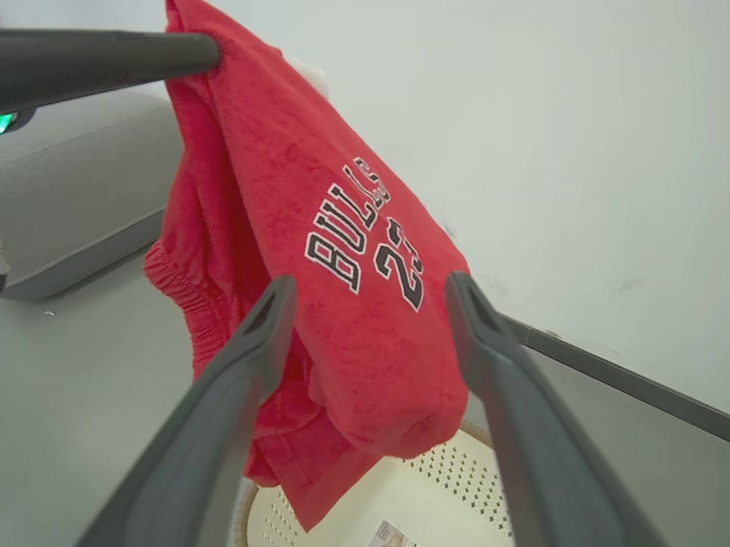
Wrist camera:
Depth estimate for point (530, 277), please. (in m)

around 0.568 metres

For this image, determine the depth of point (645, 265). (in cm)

around 45.0 centimetres

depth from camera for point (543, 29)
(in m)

around 0.394 metres

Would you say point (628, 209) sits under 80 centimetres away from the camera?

yes

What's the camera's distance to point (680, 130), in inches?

around 14.4 inches

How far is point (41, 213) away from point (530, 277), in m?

around 0.816 metres

